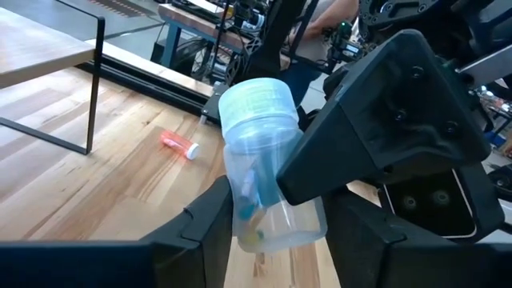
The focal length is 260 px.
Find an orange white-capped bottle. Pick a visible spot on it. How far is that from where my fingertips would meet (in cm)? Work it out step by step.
Where the fingertips would meet: at (281, 191), depth ≈ 11.0 cm
Orange white-capped bottle: at (187, 148), depth ≈ 41.8 cm
Forward = object depth - fingertip depth = 41.8 - 11.0 = 30.8 cm
Right of the fingertips ≈ -12.3 cm
Down from the fingertips ≈ -1.5 cm
Straight-line distance = √(forward² + right² + down²) = √(30.8² + (-12.3)² + (-1.5)²) = 33.2 cm
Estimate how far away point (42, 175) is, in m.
0.29
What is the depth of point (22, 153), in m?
0.31
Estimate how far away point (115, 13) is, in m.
3.58
